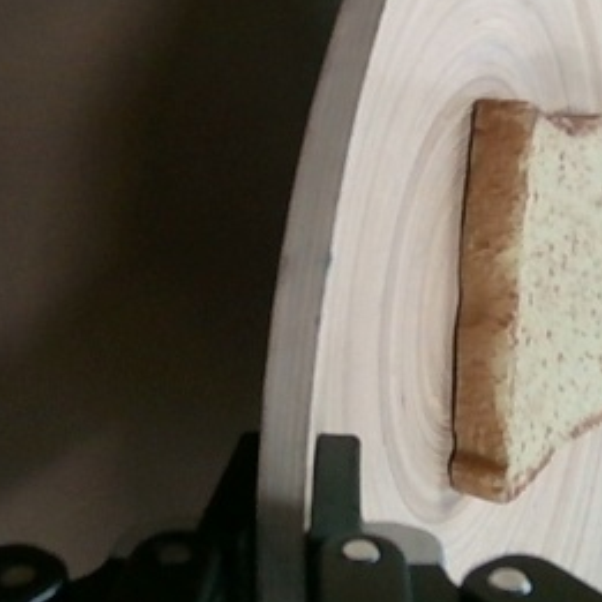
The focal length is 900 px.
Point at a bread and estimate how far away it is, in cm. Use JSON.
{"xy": [568, 194], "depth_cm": 26.5}
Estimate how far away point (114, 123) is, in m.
0.203
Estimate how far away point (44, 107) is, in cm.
18.7
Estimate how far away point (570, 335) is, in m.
0.276
